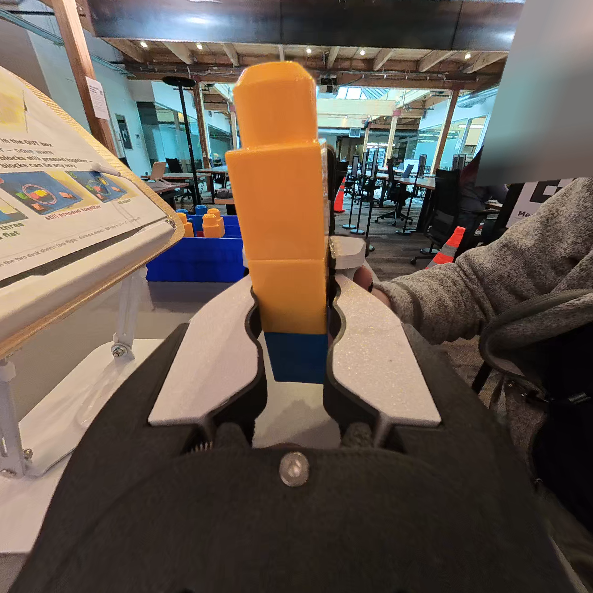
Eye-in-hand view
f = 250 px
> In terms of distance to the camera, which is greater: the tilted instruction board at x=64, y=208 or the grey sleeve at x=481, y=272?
grey sleeve
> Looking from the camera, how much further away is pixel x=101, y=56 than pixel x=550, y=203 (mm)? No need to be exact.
4661
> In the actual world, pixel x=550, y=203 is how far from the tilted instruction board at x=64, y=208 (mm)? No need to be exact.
515
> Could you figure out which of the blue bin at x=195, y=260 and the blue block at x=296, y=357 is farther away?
blue bin
